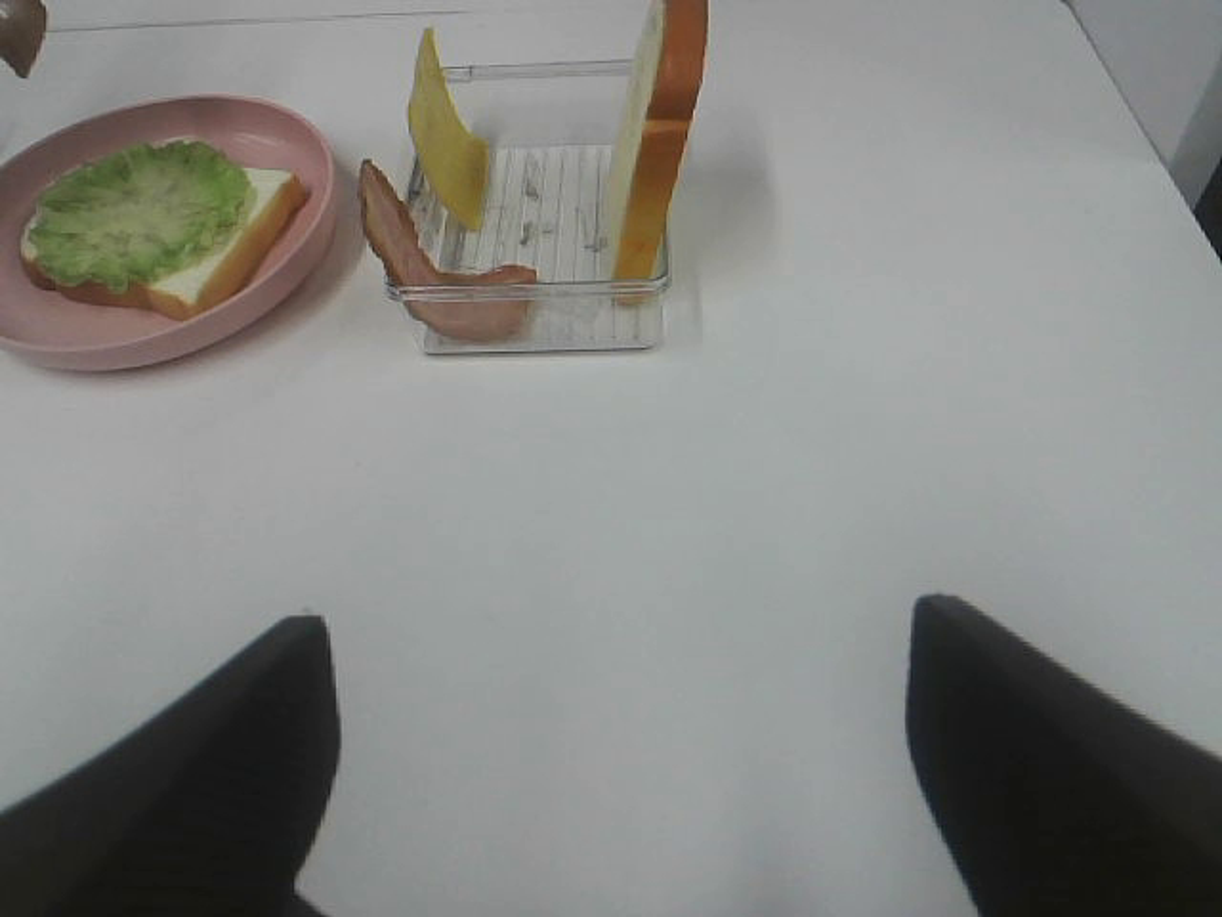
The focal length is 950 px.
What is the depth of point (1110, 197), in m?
0.52
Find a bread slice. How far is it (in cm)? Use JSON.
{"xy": [184, 295], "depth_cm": 48.0}
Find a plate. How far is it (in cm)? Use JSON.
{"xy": [48, 329], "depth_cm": 49.3}
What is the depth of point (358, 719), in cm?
36.1
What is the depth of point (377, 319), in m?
0.50
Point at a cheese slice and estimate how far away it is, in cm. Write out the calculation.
Pixel: (451, 153)
Edge pixels: (415, 73), (482, 218)
Size in the image = √((482 - 415)² + (218 - 73)²) = 160 px
True size ≈ 8.5 cm
Depth = focal length × true size / size in the image = 950 × 8.5 / 160 = 50.5 cm
